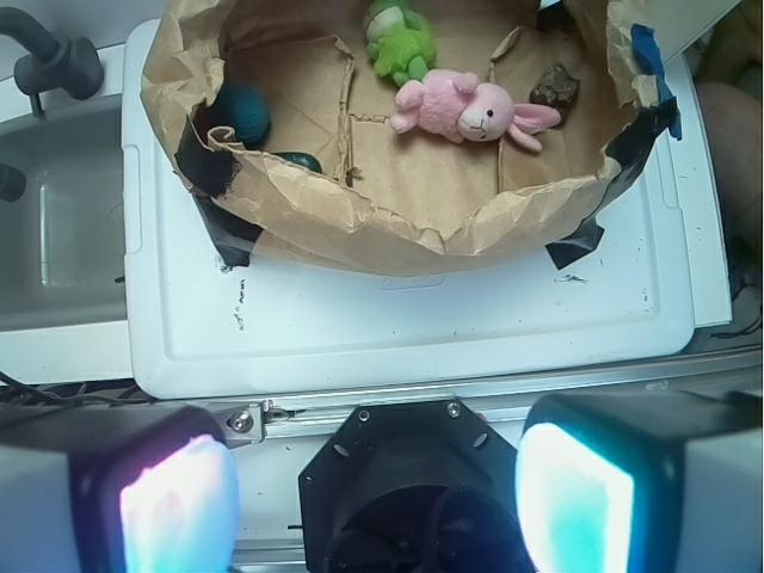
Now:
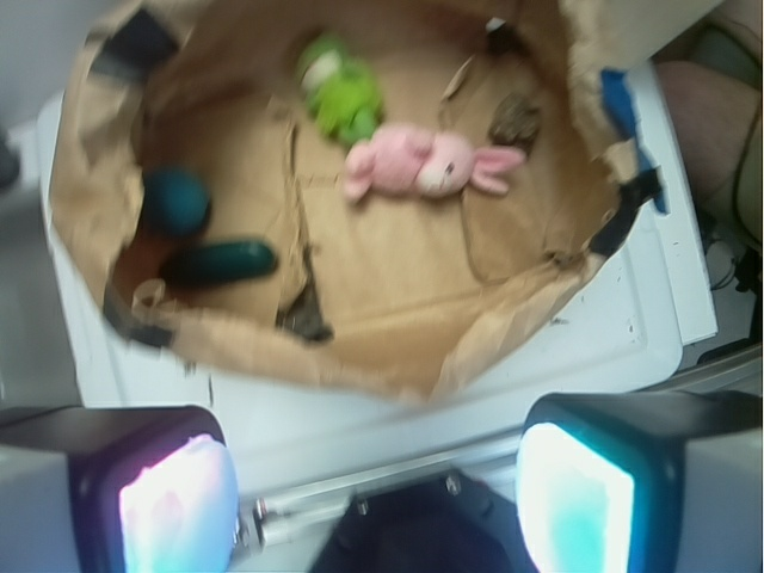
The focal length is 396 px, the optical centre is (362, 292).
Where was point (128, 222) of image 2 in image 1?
[209, 92]
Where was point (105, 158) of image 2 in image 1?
[196, 47]
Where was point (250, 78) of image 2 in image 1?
[322, 23]
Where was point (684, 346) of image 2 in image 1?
[696, 328]
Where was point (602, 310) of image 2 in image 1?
[618, 274]
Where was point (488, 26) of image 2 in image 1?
[540, 5]
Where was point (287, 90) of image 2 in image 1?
[352, 39]
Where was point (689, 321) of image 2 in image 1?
[704, 305]
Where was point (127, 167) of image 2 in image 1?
[212, 58]
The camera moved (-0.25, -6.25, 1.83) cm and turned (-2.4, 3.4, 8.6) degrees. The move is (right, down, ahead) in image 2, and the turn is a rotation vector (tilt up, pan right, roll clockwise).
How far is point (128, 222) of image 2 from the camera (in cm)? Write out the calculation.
Same point in image 1: (209, 92)
Lens distortion: too large to triangulate
Depth by eye ~ 15.6 cm
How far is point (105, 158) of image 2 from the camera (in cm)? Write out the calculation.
Same point in image 1: (196, 47)
Lens distortion: too large to triangulate
Depth by eye ~ 16.2 cm
